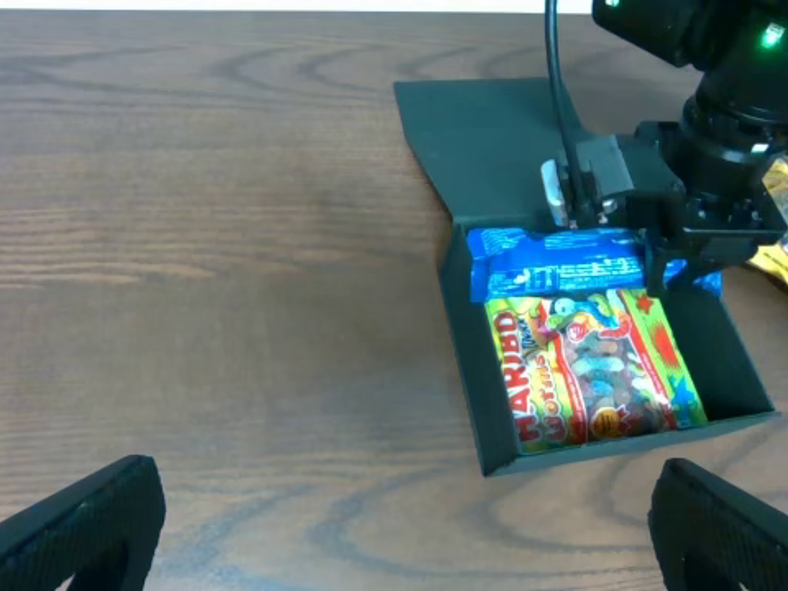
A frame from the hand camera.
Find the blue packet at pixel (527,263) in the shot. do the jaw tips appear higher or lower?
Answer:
lower
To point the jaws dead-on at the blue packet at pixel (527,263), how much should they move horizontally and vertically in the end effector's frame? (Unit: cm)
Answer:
9.0 cm right and 7.6 cm down
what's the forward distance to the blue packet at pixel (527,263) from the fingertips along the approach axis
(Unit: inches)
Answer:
~11.3 in
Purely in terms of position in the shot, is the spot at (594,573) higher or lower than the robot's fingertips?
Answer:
lower
